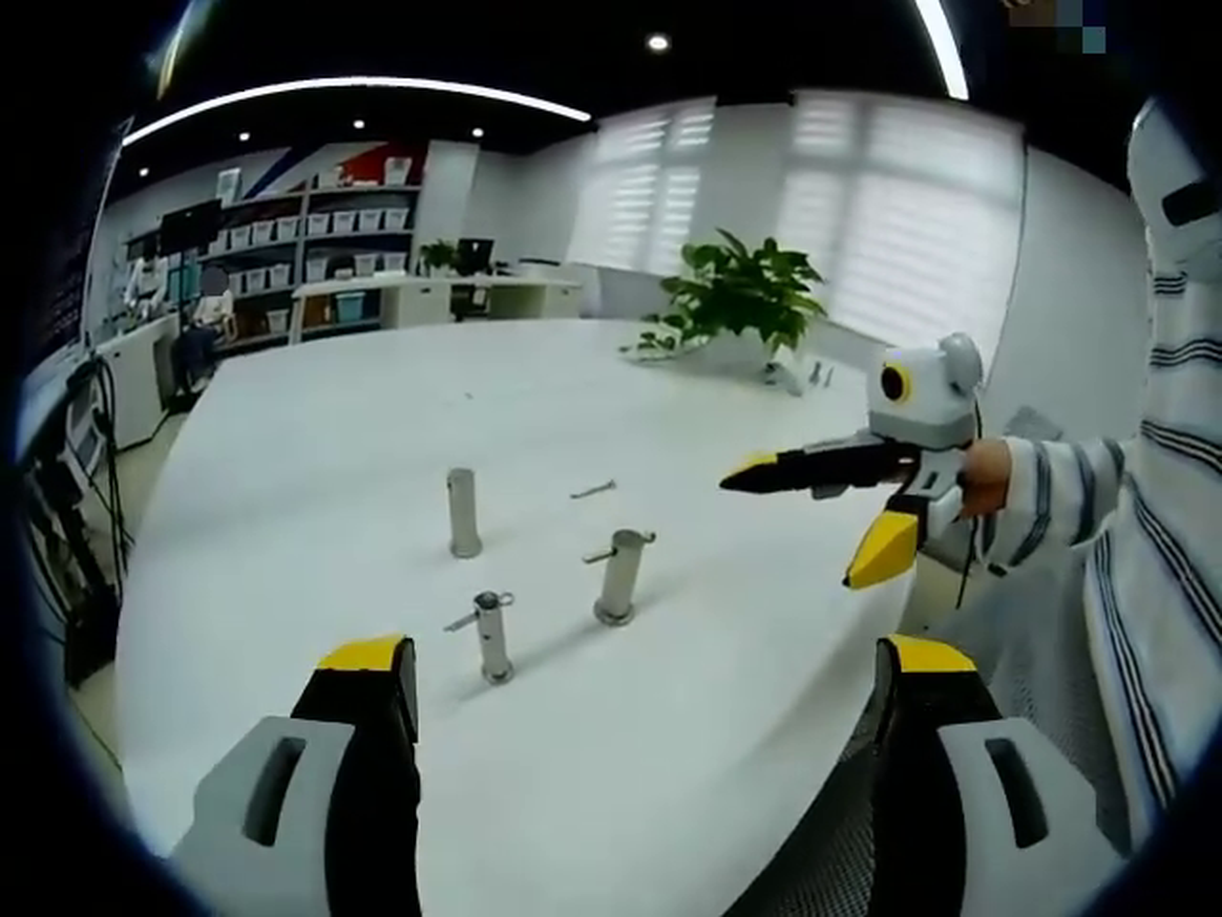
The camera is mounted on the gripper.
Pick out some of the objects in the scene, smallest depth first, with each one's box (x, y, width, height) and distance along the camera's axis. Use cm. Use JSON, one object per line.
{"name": "metal cylinder", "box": [474, 592, 40, 92], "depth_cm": 19.1}
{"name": "white desk", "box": [116, 321, 793, 596], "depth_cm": 22.1}
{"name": "metal cylinder", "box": [594, 529, 59, 98], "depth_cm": 24.8}
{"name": "metal cylinder", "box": [447, 468, 34, 90], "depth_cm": 25.2}
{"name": "green potted plant", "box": [622, 229, 203, 132], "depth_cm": 85.5}
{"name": "white desk", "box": [290, 273, 292, 71], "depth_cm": 230.7}
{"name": "white window blind", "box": [569, 99, 145, 176], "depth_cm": 307.6}
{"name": "black monitor", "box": [454, 239, 41, 38], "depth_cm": 311.2}
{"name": "white storage bin", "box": [357, 208, 25, 25], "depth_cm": 330.8}
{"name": "white storage bin", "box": [353, 254, 25, 23], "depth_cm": 354.4}

